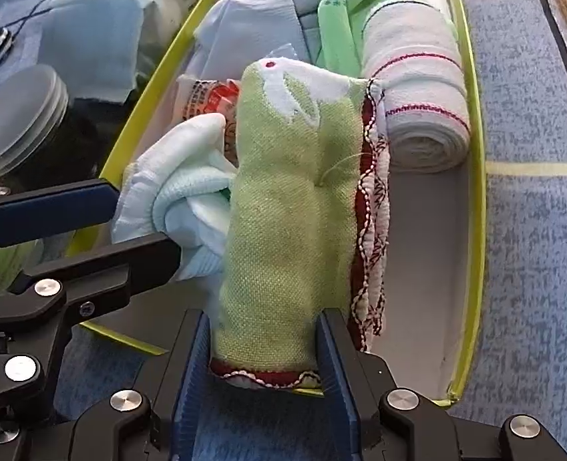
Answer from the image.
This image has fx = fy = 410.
The depth of the spot at (391, 283) is 15.5 cm.
From the spot at (556, 71) to the spot at (116, 210) it is 23.7 cm.
Of the pair the spot at (198, 15) and the spot at (329, 336), the one farther out is the spot at (198, 15).
The spot at (116, 210) sits 15.9 cm from the camera.
The distance from the spot at (327, 61) to the spot at (198, 15) is 9.9 cm.
From where the picture was taken, the spot at (327, 61) is about 17.9 cm away.
